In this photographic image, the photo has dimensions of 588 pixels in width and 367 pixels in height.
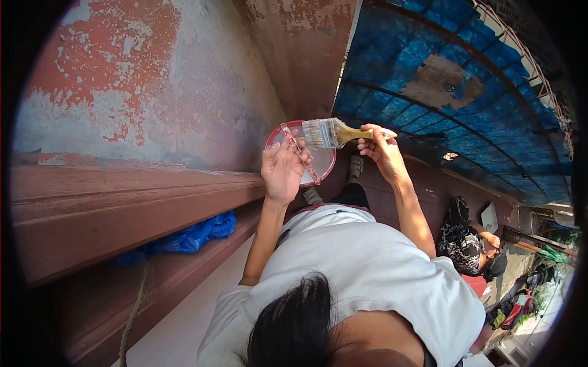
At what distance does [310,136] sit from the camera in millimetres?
428

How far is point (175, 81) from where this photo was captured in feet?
0.682

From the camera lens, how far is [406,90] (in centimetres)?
46.3

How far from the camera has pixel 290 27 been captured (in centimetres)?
31.0

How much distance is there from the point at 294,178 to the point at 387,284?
247 mm

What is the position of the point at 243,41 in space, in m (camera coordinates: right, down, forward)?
(-0.131, -0.336, 0.333)

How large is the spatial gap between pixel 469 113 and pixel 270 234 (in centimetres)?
69.8

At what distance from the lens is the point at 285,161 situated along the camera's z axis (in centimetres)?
34.2

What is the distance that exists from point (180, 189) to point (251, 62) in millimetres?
425

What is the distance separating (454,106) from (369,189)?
37.90 inches

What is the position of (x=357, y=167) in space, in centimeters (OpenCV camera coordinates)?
(41.2, -12.3, 128.3)

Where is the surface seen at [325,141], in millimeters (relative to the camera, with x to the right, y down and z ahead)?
(59, -97, 419)

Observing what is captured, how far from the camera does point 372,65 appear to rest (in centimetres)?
40.8

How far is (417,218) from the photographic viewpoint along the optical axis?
0.341 m

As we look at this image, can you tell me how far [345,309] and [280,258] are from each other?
123 millimetres

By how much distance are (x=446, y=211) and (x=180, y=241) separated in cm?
189.4

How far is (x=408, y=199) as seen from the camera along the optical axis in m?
0.350

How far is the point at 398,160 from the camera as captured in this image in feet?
1.115
